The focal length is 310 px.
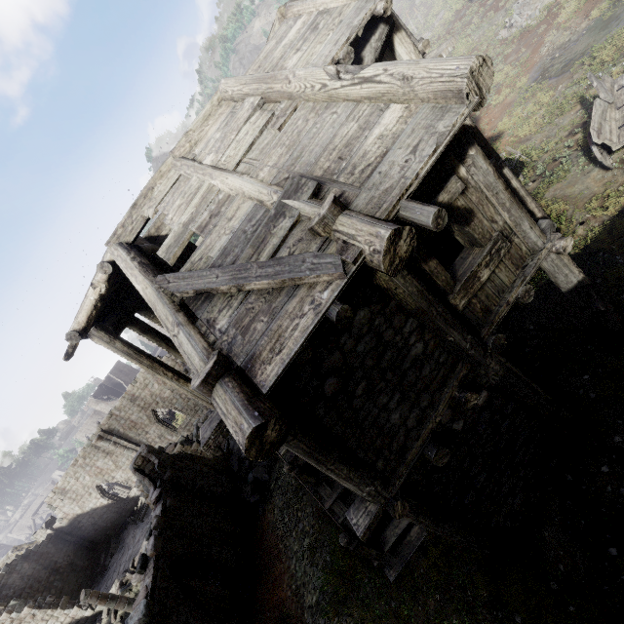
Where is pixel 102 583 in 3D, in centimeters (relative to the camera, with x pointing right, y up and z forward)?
(-1643, -2134, 2452)

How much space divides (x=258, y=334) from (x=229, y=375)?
61 centimetres

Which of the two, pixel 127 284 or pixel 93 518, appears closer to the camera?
pixel 127 284

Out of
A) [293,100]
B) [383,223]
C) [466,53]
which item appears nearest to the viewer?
[383,223]

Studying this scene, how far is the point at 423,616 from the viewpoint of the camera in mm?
6688

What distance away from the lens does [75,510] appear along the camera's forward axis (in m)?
27.7

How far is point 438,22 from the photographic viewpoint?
2889cm

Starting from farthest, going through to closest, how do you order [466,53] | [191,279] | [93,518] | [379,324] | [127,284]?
[93,518], [466,53], [127,284], [191,279], [379,324]

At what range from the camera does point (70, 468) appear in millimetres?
26719

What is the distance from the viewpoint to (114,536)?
27266 mm

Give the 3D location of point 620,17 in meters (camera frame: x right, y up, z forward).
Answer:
(11.03, 10.54, 11.15)

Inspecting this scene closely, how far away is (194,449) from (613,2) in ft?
94.8

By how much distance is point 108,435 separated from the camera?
26.8 meters

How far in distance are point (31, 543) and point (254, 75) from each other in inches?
1601

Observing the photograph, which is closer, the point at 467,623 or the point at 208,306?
the point at 208,306

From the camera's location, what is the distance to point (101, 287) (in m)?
7.57

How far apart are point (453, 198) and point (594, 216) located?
621cm

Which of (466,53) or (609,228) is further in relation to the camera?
(466,53)

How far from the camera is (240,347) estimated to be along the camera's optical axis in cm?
400

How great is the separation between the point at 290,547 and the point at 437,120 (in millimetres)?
13333

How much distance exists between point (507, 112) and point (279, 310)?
1645cm

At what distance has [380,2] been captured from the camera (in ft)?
18.7

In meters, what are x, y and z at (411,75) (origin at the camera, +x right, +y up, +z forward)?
(1.26, 2.98, 3.93)
